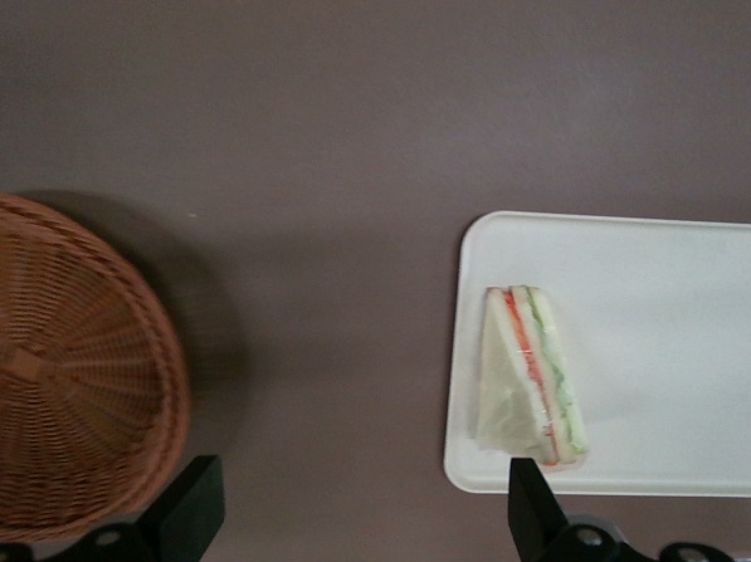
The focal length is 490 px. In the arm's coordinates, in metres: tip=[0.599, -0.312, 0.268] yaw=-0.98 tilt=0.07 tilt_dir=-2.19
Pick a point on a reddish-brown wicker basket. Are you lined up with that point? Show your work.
Reddish-brown wicker basket: pixel (93, 374)
Where the gripper would land: (381, 297)
Error right in the picture ≈ -0.248 m
Error up in the picture ≈ -0.060 m
Picture right, in the arm's axes = (cos(yaw), sin(yaw)) = (cos(-0.98), sin(-0.98)) = (0.557, -0.830)
Picture up, in the arm's axes = (-sin(yaw), cos(yaw)) = (0.830, 0.557)
Move = error right * picture right + error up * picture up = -0.248 * (0.557, -0.830) + (-0.060) * (0.830, 0.557) = (-0.188, 0.172) m
Target = tip + move = (0.599, -0.312) + (-0.188, 0.172) = (0.411, -0.140) m
Distance to move = sqrt((-0.188)^2 + 0.172^2) = 0.255 m
Lined up (within 0.02 m)? 0.255 >= 0.02, so no
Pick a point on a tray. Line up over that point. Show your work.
Tray: pixel (681, 314)
Where the gripper would land: (381, 297)
Error right in the picture ≈ 0.268 m
Error up in the picture ≈ -0.019 m
Picture right, in the arm's axes = (cos(yaw), sin(yaw)) = (cos(-0.98), sin(-0.98)) = (0.557, -0.830)
Picture up, in the arm's axes = (-sin(yaw), cos(yaw)) = (0.830, 0.557)
Move = error right * picture right + error up * picture up = 0.268 * (0.557, -0.830) + (-0.019) * (0.830, 0.557) = (0.134, -0.233) m
Target = tip + move = (0.599, -0.312) + (0.134, -0.233) = (0.733, -0.545) m
Distance to move = sqrt(0.134^2 + (-0.233)^2) = 0.269 m
Lined up already (within 0.02 m)? 0.269 >= 0.02, so no
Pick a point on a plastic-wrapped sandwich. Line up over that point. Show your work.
Plastic-wrapped sandwich: pixel (530, 418)
Where the gripper would land: (381, 297)
Error right in the picture ≈ 0.110 m
Error up in the picture ≈ -0.075 m
Picture right, in the arm's axes = (cos(yaw), sin(yaw)) = (cos(-0.98), sin(-0.98)) = (0.557, -0.830)
Picture up, in the arm's axes = (-sin(yaw), cos(yaw)) = (0.830, 0.557)
Move = error right * picture right + error up * picture up = 0.110 * (0.557, -0.830) + (-0.075) * (0.830, 0.557) = (-0.001, -0.133) m
Target = tip + move = (0.599, -0.312) + (-0.001, -0.133) = (0.598, -0.445) m
Distance to move = sqrt((-0.001)^2 + (-0.133)^2) = 0.133 m
Lined up already (within 0.02 m)? 0.133 >= 0.02, so no
